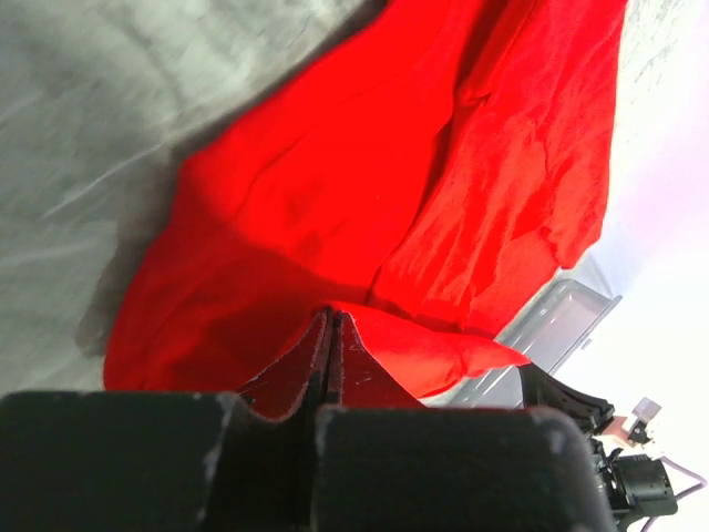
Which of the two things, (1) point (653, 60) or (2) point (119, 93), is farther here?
(1) point (653, 60)

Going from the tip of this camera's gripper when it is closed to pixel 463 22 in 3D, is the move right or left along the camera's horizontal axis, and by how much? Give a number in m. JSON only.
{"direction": "right", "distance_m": 0.043}

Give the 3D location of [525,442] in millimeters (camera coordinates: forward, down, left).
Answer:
(32, 13, -13)

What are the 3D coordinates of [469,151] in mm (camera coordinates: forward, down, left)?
(196, -53, -53)

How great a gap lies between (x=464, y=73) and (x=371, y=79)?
49 mm

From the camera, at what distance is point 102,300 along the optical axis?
12.7 centimetres

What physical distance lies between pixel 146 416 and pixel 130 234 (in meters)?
0.10

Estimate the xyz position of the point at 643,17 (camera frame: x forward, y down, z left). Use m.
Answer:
(0.262, -0.153, -0.177)

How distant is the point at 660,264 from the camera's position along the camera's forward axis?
2.093 ft

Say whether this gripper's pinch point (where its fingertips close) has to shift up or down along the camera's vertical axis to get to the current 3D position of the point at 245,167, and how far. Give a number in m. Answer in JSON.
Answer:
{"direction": "up", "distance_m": 0.046}

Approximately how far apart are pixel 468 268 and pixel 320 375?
23.5 cm

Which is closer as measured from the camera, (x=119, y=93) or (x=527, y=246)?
(x=119, y=93)

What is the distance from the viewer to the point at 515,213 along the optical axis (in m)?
0.30

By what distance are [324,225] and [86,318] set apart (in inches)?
3.33

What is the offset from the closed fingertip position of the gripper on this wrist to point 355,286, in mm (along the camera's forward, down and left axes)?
(65, -9, -7)

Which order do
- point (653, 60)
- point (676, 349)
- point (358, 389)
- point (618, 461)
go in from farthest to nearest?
point (676, 349) > point (618, 461) > point (653, 60) > point (358, 389)

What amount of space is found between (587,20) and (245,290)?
0.622ft

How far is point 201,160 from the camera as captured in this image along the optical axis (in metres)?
0.11

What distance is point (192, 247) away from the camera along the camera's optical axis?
128 mm

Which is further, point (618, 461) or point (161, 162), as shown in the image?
point (618, 461)

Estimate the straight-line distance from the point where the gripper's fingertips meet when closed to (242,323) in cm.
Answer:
4.2

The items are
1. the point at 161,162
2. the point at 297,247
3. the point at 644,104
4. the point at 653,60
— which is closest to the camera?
the point at 161,162

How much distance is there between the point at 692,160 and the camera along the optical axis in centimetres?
43.9

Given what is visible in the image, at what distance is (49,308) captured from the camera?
0.12m

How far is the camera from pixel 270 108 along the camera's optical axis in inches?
4.62

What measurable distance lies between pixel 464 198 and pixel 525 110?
0.178 ft

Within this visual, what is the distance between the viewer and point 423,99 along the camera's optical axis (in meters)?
0.16
